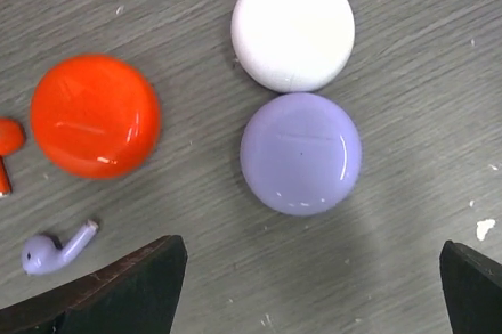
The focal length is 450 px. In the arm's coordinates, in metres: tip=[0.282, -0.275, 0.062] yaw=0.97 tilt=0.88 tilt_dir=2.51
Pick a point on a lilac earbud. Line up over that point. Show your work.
Lilac earbud: pixel (41, 258)
Where the gripper would land: (307, 236)
Gap right in the image: about -0.109 m
Gap up in the image: about -0.008 m
Image right, in the arm's axes = (cos(yaw), sin(yaw)) = (cos(0.97), sin(0.97)) = (0.565, 0.825)
Image up, in the arm's axes = (-sin(yaw), cos(yaw)) = (-0.825, 0.565)
Move = gap right * image right + gap up * image up = -0.109 * (0.565, 0.825) + (-0.008) * (-0.825, 0.565) = (-0.055, -0.094) m
New position = tip + move = (0.282, -0.275) + (-0.055, -0.094) = (0.227, -0.369) m
Distance to move = sqrt((-0.055)^2 + (-0.094)^2) = 0.109 m
Lined up already (within 0.02 m)? 0.109 >= 0.02, so no
